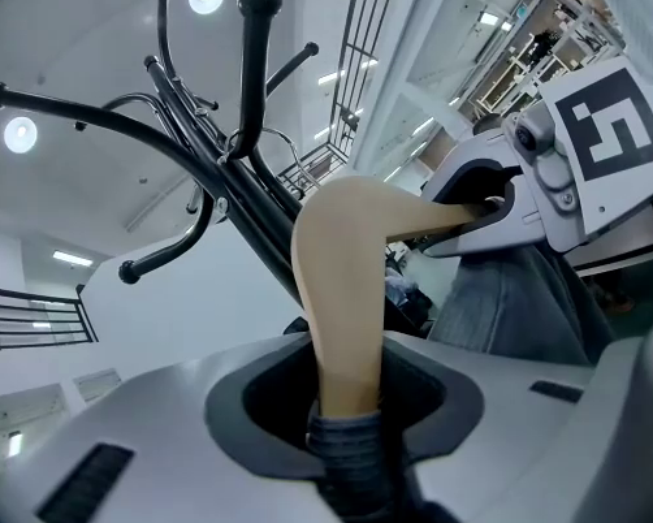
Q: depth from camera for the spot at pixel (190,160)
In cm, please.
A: 13.2 centimeters
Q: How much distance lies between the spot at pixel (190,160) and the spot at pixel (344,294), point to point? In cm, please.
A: 15.9 centimeters
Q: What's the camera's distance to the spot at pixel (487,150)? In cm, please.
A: 10.5 centimeters
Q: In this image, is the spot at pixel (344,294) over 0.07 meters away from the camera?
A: Yes
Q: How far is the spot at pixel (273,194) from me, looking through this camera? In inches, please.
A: 5.3 inches
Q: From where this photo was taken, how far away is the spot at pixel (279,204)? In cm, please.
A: 13.4 centimeters
